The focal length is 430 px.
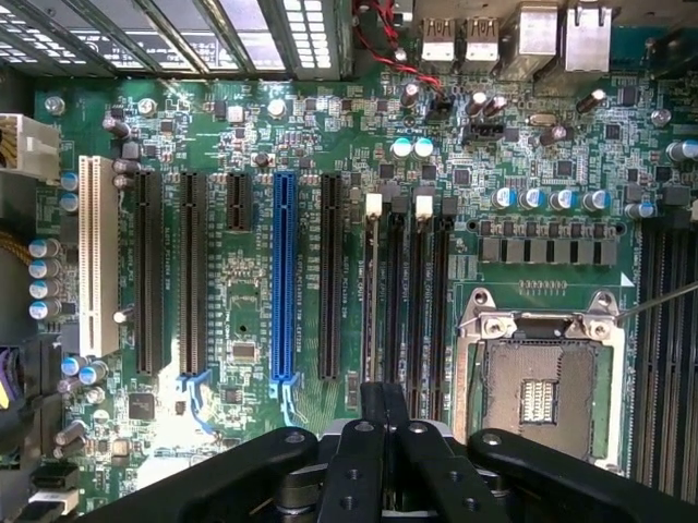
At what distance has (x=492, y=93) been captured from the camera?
0.620 ft

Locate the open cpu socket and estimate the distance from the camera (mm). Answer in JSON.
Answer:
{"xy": [540, 387], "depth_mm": 193}

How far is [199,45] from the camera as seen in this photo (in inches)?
6.40

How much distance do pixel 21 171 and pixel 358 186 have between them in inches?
5.44

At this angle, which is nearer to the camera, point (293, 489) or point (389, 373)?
point (293, 489)

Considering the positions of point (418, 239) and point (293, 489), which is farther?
point (418, 239)

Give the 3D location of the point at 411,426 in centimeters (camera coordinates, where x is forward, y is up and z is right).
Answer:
(11.3, -4.2, 1.7)

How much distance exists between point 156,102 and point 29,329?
11.8 centimetres

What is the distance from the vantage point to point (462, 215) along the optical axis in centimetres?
19.1

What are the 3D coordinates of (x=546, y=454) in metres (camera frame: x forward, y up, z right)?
(0.095, -0.042, 0.044)

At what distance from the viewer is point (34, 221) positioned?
19.3 centimetres

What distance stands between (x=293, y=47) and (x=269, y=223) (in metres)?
0.07

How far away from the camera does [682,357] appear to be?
193mm

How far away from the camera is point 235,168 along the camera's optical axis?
0.19 metres

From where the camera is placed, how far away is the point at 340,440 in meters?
0.10

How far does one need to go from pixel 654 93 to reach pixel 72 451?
308mm

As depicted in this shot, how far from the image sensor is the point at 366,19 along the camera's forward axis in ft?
0.55
